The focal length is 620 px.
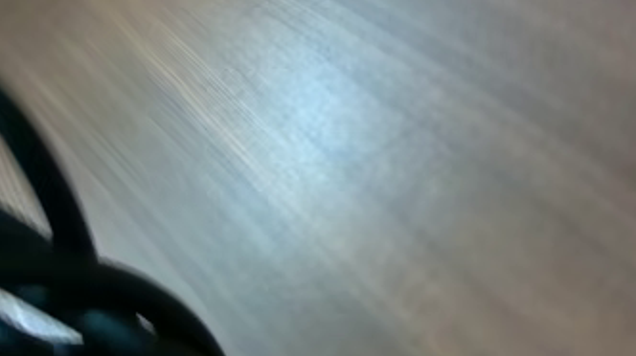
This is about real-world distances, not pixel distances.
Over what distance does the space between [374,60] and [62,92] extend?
10.94 inches

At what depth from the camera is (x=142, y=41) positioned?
0.519m

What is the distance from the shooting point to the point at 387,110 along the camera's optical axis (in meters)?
0.436

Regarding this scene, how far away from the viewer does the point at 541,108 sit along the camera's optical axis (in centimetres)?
40.9

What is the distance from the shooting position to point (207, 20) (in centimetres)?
50.7

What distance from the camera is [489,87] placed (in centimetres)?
42.2

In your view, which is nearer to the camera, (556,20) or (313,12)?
(556,20)

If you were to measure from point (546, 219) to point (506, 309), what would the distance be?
5.7cm

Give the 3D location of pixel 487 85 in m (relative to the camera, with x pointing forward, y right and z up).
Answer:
(0.423, 0.105, 0.060)

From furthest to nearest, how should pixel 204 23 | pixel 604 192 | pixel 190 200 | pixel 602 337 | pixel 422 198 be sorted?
1. pixel 204 23
2. pixel 190 200
3. pixel 422 198
4. pixel 604 192
5. pixel 602 337

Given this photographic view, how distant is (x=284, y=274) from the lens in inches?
16.38

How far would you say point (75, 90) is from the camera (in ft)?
1.720

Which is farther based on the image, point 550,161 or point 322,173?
point 322,173

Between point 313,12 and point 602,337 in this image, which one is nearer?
point 602,337

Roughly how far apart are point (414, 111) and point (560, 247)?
0.121 metres

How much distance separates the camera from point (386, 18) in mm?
461

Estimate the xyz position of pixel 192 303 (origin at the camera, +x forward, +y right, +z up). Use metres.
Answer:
(0.426, -0.088, -0.088)

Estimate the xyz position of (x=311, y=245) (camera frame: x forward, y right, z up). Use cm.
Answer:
(41.8, -0.6, -4.5)

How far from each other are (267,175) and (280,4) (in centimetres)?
14.3

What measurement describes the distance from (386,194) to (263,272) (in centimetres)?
9.6

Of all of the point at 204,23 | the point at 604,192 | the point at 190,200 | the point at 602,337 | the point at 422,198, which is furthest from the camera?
the point at 204,23

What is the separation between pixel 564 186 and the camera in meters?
0.390

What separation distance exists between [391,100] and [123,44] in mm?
244
